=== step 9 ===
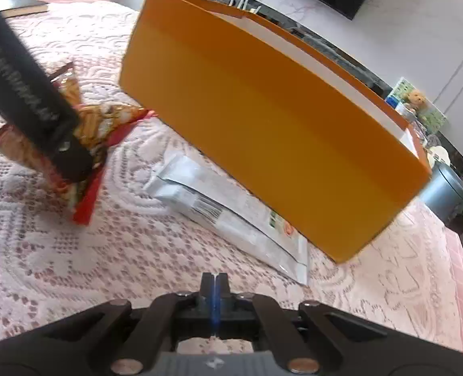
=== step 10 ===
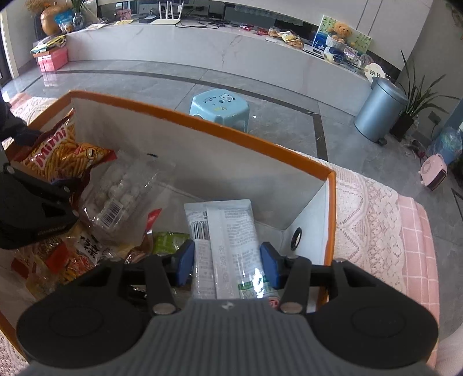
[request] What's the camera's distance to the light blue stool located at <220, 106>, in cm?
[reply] The depth is 80.6 centimetres.
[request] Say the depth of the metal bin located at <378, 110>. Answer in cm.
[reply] The camera is 101.0 centimetres from the metal bin located at <378, 110>.
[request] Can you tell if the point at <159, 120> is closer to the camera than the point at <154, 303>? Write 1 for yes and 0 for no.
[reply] 0
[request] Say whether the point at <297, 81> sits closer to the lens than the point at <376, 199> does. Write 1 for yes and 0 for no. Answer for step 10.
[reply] 0
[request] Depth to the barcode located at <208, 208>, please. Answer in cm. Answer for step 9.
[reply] About 22.3 centimetres from the camera.
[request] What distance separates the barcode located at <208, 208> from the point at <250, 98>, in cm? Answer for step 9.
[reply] About 9.1 centimetres.
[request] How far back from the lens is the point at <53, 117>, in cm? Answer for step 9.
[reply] Depth: 8.1 centimetres.
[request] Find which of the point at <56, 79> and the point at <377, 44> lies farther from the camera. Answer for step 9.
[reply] the point at <377, 44>
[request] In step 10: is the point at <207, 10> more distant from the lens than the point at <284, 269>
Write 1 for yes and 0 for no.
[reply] 1
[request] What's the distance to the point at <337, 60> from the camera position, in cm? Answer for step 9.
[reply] About 167.9 centimetres.
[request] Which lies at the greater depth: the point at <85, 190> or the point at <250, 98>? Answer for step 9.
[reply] The point at <250, 98>.
